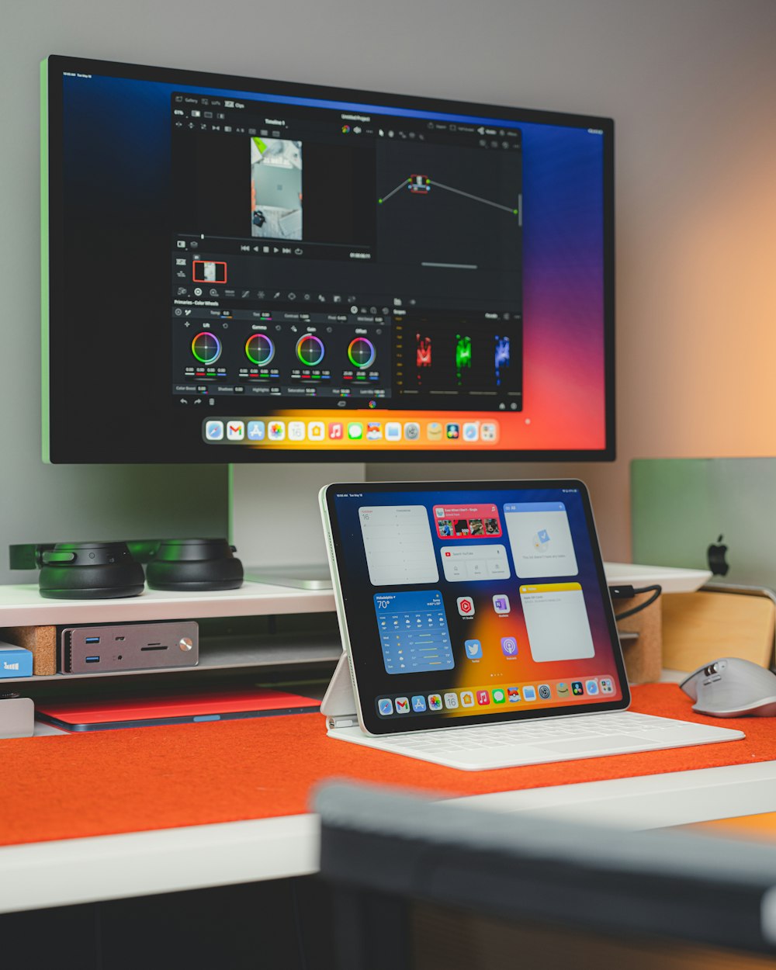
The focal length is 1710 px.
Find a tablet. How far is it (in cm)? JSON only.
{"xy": [472, 602], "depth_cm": 142.2}
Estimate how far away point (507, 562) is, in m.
1.455
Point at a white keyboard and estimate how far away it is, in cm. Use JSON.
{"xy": [542, 740], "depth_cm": 131.7}
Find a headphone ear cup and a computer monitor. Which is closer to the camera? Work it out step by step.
Headphone ear cup: at (90, 571), depth ≈ 139.8 cm
Computer monitor: at (318, 274), depth ≈ 156.1 cm
Compare the depths: 139.8 < 156.1
Answer: headphone ear cup
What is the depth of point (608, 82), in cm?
198.0
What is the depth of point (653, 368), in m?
2.006
